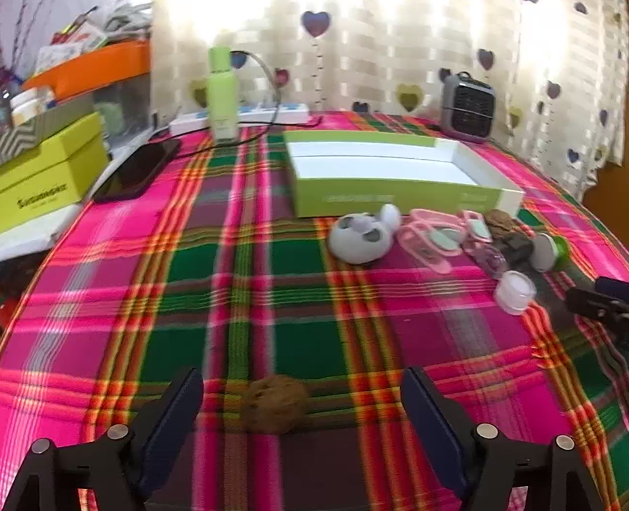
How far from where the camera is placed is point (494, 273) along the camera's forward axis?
0.198 m

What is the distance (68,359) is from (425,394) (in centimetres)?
19.7

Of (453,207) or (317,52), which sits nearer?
(453,207)

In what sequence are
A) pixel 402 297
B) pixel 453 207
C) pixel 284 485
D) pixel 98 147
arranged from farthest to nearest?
pixel 98 147 → pixel 453 207 → pixel 402 297 → pixel 284 485

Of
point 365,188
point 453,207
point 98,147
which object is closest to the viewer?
point 365,188

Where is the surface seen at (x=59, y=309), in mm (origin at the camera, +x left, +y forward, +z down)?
(190, 162, 34)

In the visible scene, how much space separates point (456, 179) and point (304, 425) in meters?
0.338

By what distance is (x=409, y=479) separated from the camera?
0.320 ft

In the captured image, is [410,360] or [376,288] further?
[376,288]

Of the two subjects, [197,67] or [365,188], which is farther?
[197,67]

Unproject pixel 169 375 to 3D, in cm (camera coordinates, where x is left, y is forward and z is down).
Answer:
(7.6, 13.5, 6.1)

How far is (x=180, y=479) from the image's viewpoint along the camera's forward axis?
0.093 meters

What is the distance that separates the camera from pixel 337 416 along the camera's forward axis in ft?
0.403

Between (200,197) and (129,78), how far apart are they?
407 mm

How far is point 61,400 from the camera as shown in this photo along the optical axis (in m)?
0.110

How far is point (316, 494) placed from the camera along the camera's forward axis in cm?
9.4

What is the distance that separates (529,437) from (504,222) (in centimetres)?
18.3

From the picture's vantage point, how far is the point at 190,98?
1.862ft

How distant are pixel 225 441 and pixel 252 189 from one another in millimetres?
234

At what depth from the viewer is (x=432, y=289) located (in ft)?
0.623

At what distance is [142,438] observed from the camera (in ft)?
0.193

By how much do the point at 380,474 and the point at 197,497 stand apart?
8.0 cm

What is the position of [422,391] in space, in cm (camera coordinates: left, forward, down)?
(-3.7, 8.9, 4.5)
